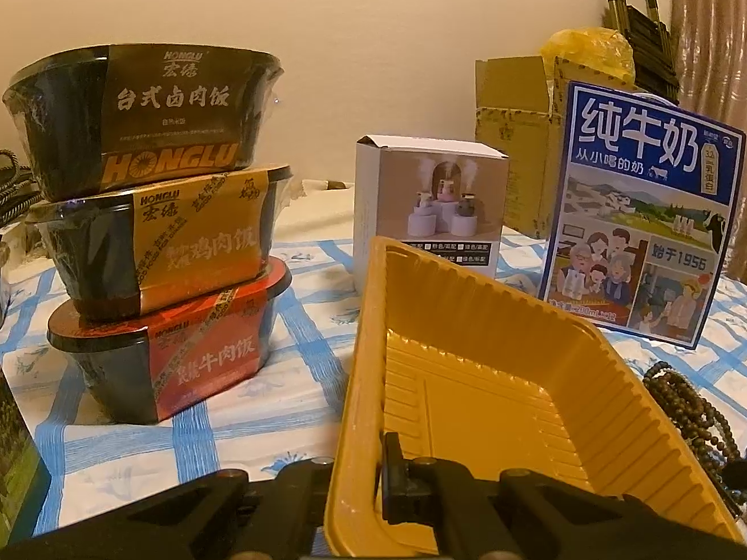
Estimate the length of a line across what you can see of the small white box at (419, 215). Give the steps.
Physical span ≈ 15.1 cm
Edges: (355, 212), (502, 219)
Span in pixels = √((502 − 355)² + (219 − 212)²) = 147 px
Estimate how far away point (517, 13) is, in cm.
105.4
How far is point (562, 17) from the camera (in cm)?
110.2
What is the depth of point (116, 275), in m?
0.227
